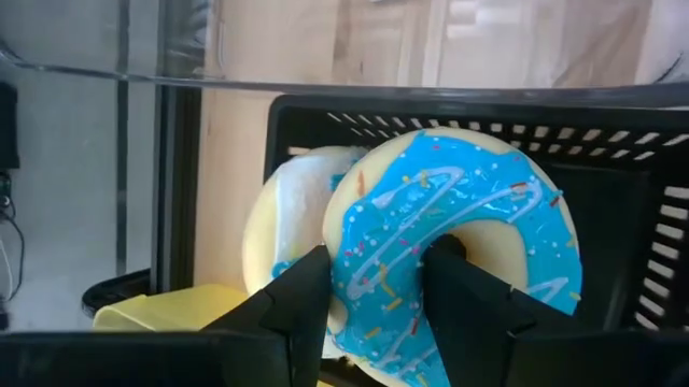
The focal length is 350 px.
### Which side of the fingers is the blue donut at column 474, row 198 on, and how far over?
2.4cm right.

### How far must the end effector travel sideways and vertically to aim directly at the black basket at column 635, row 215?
That's 10.1cm right and 0.3cm up.

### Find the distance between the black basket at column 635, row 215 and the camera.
About 13.3cm.

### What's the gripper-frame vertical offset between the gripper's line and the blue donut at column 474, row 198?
Roughly 2.3cm up.

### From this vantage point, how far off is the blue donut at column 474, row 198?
9.2cm from the camera.

